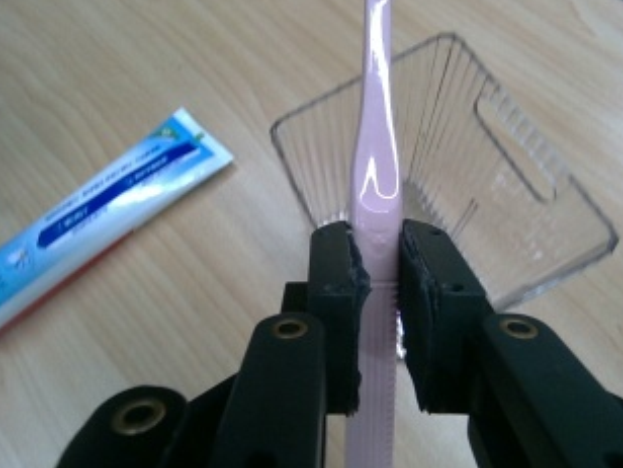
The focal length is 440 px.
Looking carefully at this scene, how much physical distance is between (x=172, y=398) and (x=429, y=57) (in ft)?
0.570

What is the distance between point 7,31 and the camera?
1.224ft

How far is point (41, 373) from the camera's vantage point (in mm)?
264

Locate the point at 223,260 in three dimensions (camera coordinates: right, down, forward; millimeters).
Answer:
(-55, 16, 279)

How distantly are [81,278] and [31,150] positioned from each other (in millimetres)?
113

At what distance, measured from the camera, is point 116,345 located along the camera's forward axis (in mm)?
266

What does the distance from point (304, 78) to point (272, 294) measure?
164 mm

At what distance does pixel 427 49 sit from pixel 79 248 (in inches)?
8.70

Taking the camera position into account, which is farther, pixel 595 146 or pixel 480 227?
pixel 595 146

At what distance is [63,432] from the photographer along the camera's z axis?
0.250 m

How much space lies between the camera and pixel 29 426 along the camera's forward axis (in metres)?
0.254

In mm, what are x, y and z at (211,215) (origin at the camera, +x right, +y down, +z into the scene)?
(-65, -12, 291)

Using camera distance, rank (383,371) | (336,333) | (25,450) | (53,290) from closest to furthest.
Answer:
(336,333)
(383,371)
(25,450)
(53,290)

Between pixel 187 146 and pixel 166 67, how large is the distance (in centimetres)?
8.8

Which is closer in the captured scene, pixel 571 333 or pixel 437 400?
pixel 437 400

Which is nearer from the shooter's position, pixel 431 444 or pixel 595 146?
pixel 431 444

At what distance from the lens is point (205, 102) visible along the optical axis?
0.326 meters

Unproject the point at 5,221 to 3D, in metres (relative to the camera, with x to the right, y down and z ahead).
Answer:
(-0.205, -0.008, 0.306)

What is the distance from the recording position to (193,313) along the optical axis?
268mm

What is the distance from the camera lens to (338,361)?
77 millimetres

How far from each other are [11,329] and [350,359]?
0.908ft

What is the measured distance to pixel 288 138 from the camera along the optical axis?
0.635ft

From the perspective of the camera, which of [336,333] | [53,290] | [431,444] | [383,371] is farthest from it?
[53,290]
